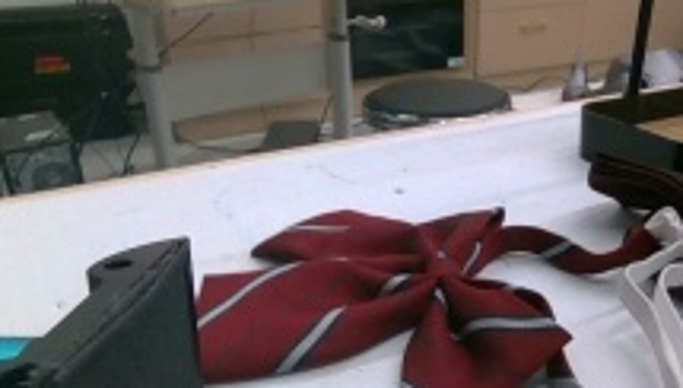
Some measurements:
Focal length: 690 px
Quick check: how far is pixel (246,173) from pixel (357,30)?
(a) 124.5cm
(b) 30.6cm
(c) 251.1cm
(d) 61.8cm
(c) 251.1cm
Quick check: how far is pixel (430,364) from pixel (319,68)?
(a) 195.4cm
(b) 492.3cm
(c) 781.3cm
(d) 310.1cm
(a) 195.4cm
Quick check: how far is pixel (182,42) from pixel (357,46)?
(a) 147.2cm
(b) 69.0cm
(b) 69.0cm
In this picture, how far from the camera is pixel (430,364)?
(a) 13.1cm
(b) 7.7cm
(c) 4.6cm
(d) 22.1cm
(d) 22.1cm
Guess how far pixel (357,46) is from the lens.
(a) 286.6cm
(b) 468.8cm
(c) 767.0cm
(a) 286.6cm
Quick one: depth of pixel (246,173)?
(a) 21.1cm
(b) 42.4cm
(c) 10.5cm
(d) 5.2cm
(b) 42.4cm
